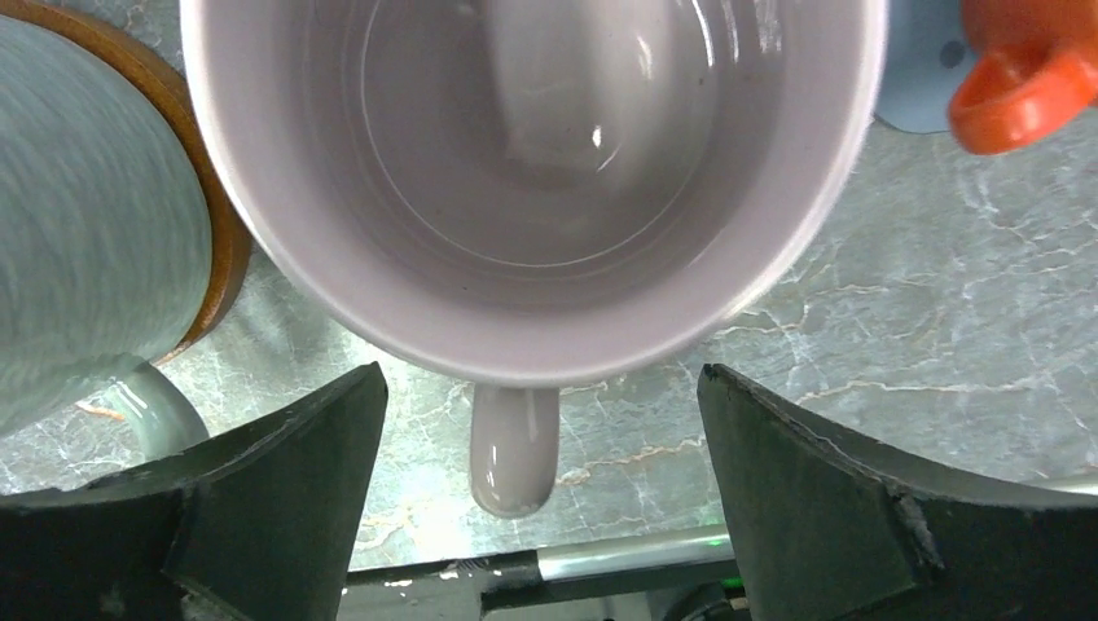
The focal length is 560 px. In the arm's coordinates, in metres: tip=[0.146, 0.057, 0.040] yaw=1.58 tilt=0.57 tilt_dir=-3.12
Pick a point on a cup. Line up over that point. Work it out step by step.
Cup: pixel (123, 251)
Going straight down, the gripper lands at: (540, 375)
Offset right in the picture ≈ -0.094 m
Offset up in the picture ≈ 0.037 m
Picture right, in the arm's axes = (cos(yaw), sin(yaw)) = (cos(1.58), sin(1.58)) = (-0.009, 1.000)
Picture up, in the arm's axes = (-sin(yaw), cos(yaw)) = (-1.000, -0.009)
Move = offset right * picture right + offset up * picture up = -0.094 * (-0.009, 1.000) + 0.037 * (-1.000, -0.009) = (-0.036, -0.094) m
Target = tip + move = (0.146, 0.057) + (-0.036, -0.094) = (0.110, -0.037) m
Distance to move = sqrt((-0.036)^2 + (-0.094)^2) = 0.101 m
Lined up to begin with (within 0.02 m)? 0.101 >= 0.02, so no
